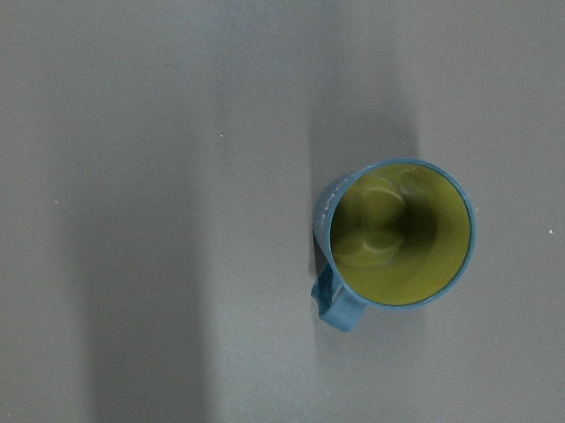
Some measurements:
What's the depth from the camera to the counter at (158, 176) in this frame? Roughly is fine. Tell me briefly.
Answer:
Approximately 314 mm.
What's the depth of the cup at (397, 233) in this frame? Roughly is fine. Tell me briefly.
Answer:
Approximately 322 mm.
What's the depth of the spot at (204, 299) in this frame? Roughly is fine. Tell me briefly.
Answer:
Approximately 319 mm.
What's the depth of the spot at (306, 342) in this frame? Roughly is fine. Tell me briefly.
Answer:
Approximately 323 mm.
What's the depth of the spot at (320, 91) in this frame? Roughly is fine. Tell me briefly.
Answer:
Approximately 315 mm.
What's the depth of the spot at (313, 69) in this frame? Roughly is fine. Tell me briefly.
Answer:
Approximately 315 mm.
